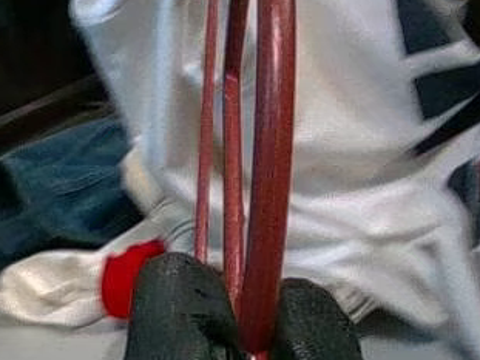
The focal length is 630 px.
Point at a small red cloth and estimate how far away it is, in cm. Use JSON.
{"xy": [121, 271], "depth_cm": 39.6}
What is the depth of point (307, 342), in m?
0.071
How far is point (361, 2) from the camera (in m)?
0.296
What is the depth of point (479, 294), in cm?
28.5
